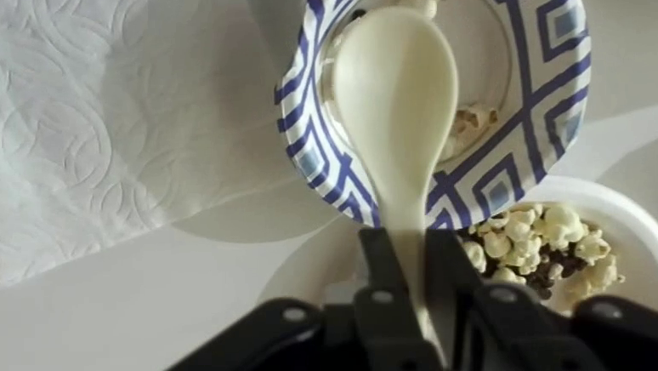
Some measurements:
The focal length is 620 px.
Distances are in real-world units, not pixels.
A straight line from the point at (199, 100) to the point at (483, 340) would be 9.0 inches long.
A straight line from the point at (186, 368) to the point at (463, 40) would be 10.3 inches long.
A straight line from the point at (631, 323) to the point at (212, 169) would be 9.6 inches long.
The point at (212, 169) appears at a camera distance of 12.9 inches.
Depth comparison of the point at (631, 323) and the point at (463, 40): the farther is the point at (463, 40).
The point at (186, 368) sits 4.0 inches from the camera.
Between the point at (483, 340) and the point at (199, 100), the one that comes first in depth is the point at (483, 340).
